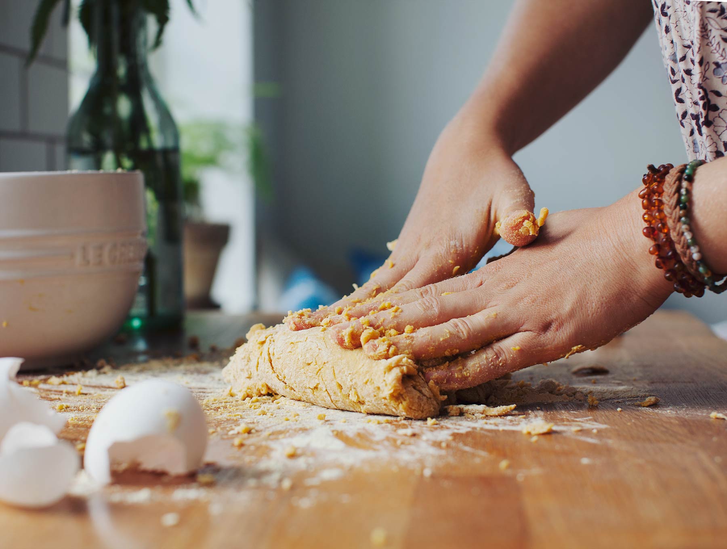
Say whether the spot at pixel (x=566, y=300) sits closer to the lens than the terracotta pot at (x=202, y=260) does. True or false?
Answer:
True
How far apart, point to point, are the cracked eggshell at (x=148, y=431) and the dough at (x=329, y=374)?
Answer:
5.8 inches
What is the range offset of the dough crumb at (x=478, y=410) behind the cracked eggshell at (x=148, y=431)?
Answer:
4.5 inches
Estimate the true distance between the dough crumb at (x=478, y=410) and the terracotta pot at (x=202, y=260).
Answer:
34.1 inches
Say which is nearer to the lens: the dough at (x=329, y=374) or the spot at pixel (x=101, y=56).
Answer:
The dough at (x=329, y=374)
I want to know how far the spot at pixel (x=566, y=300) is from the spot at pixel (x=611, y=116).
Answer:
58.2 inches
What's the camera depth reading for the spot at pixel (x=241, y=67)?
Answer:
71.8 inches
